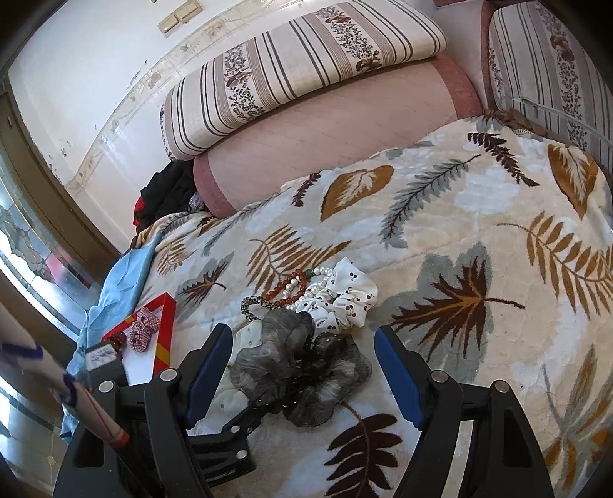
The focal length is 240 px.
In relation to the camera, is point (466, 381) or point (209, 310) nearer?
point (466, 381)

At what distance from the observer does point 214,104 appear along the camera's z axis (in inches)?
17.55

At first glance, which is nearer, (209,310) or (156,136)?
(209,310)

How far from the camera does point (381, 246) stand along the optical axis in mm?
276

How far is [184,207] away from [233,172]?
24.4 cm

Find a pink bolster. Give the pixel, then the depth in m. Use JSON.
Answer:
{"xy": [330, 137], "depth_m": 0.489}

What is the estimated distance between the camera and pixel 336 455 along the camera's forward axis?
0.436 feet

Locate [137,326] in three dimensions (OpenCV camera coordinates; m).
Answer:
(-0.310, 0.137, 0.336)

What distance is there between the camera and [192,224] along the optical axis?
0.62 m

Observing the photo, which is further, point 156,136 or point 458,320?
point 156,136

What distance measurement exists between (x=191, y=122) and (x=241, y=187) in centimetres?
21.8

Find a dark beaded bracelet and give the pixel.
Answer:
(253, 305)

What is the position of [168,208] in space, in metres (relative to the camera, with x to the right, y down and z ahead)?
(-0.458, -0.141, 0.686)

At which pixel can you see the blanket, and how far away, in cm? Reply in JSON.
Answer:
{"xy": [480, 238], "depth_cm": 21.2}

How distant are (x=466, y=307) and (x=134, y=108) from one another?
1152mm

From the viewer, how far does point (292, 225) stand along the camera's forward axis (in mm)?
396

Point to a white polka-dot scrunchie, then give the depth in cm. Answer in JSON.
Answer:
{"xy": [342, 295], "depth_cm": 21.7}

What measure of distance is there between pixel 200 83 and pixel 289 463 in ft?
2.50

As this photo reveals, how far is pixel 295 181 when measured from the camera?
54.3cm

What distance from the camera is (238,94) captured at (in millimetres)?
427

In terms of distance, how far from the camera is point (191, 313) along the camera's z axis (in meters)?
0.35

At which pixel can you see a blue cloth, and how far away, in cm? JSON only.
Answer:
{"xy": [122, 284], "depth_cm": 58.3}
